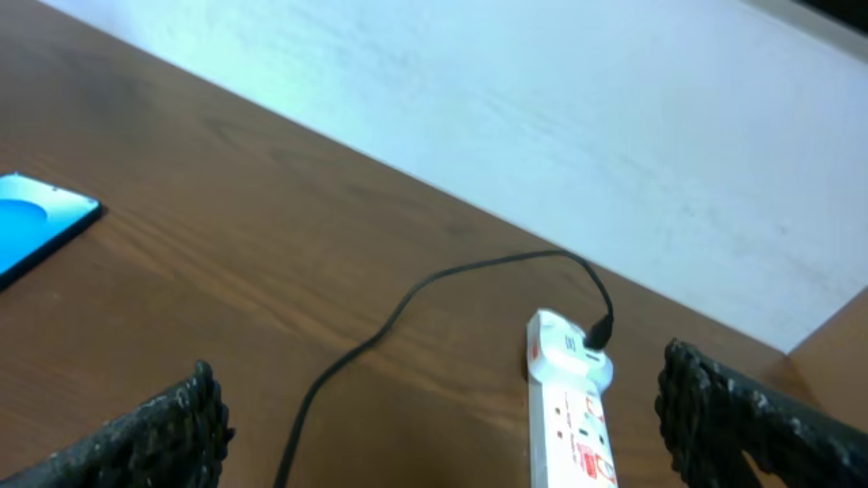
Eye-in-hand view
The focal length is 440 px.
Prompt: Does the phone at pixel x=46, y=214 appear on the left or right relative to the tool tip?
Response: left

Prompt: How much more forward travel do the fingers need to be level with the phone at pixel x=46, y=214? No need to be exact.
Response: 24 cm

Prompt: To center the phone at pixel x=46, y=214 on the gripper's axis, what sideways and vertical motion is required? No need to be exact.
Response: 29 cm to the left, then 5 cm down

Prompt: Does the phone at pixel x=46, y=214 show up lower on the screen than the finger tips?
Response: no

